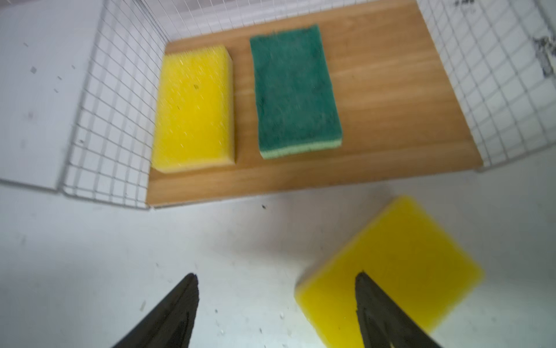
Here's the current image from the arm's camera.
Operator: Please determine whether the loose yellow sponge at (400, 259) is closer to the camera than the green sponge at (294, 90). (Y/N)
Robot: Y
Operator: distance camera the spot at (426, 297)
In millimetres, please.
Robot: 133mm
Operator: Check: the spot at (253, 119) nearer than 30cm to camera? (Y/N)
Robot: Y
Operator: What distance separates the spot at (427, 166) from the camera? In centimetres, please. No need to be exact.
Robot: 16cm
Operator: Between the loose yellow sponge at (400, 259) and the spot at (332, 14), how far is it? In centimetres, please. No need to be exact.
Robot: 24cm
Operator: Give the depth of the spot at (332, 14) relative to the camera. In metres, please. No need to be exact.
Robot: 0.22m
